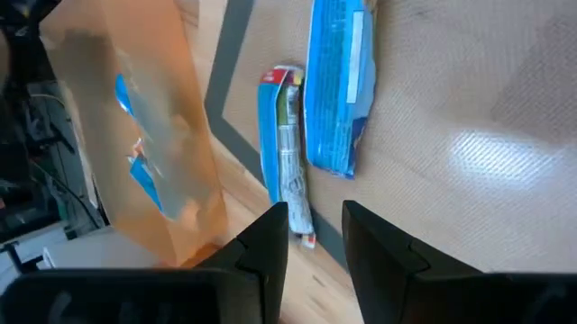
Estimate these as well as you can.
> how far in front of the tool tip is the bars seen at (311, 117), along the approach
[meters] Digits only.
0.082
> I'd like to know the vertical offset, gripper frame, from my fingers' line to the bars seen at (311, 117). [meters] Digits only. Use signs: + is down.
-0.022
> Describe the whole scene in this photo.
Two long, narrow wrapped items, mostly blue, lie on a tan surface with a dark stripe running across it. Black gripper fingers reach in from the bottom edge. On the left is an orange-tan see-through panel or container with more blue pieces visible, and dark clutter with cables beyond it.
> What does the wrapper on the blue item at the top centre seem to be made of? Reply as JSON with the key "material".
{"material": "shiny plastic film"}
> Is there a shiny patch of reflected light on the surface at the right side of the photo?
Yes, there is a bright reflection on the surface at the right.
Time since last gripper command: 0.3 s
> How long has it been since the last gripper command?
It has been 0.3 s since the last gripper command.
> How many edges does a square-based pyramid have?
Eight edges
